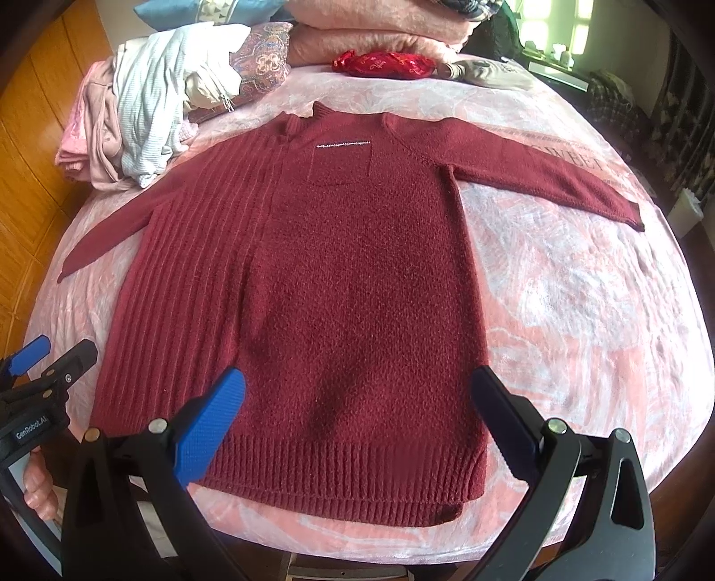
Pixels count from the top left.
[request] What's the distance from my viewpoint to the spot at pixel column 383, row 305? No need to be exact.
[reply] approx. 26 cm
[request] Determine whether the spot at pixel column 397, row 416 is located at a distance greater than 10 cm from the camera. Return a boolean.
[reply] true
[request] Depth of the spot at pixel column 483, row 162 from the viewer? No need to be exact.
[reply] approx. 34 cm
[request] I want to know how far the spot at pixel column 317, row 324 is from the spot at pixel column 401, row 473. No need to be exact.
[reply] approx. 15 cm
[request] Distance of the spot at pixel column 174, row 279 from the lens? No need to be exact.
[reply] approx. 30 cm
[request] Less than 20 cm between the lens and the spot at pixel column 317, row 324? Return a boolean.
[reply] false
